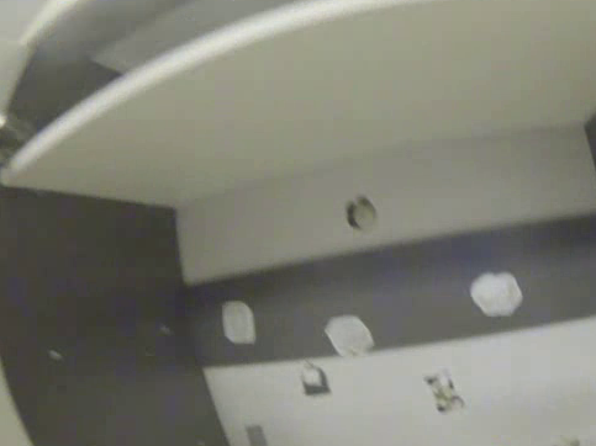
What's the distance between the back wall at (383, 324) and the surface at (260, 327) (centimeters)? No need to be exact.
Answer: Roughly 15 cm in a straight line.
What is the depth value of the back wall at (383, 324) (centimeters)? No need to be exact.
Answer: 40 cm, roughly.
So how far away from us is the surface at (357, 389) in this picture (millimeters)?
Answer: Roughly 407 mm from the viewpoint.
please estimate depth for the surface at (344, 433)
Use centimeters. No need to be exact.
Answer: Roughly 41 cm from the viewpoint.
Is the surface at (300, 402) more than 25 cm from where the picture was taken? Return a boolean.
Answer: true
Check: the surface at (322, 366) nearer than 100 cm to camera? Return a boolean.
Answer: true
